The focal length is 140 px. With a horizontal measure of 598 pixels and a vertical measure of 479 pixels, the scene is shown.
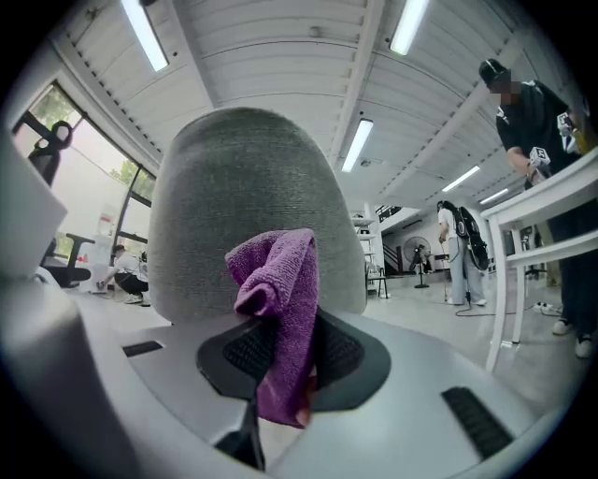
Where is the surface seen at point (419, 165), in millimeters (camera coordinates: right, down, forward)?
(2743, -1631, 2413)

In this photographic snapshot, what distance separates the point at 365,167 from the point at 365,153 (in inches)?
18.95

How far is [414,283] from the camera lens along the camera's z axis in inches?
136.92

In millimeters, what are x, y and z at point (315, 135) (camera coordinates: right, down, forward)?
(326, -1870, 2260)

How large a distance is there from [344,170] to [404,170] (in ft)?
5.796

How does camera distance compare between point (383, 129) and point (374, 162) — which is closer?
point (383, 129)

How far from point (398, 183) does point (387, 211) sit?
106.33 inches

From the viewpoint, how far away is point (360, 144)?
1.969 m

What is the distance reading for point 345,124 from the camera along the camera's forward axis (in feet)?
6.019

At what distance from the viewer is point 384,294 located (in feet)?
8.788

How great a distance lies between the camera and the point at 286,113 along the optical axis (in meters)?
1.840

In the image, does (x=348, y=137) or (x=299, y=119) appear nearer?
(x=299, y=119)

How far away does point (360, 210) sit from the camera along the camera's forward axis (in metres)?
4.443

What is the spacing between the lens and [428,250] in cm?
368.5

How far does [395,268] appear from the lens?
492.0 cm

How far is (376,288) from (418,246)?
2.215 meters
